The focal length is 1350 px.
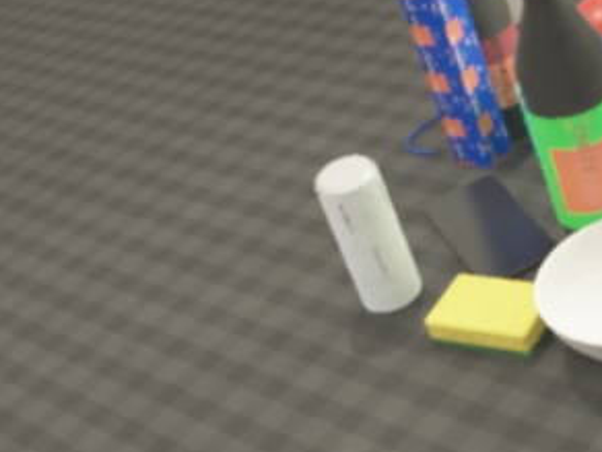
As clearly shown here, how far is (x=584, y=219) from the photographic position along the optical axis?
42.64 inches

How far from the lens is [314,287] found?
1235 mm

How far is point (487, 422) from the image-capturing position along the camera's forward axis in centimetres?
101.1

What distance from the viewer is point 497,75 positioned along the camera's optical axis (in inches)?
50.29

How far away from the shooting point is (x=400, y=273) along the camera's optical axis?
1.143 meters

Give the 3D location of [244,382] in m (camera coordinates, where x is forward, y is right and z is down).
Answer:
(1.158, -0.047, 0.132)

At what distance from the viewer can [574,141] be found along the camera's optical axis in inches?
40.91

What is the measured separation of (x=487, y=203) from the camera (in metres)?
1.232

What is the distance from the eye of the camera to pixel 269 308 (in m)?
1.235

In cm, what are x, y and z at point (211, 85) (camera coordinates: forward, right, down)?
(166.7, -10.9, -17.2)

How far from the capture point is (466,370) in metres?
1.067
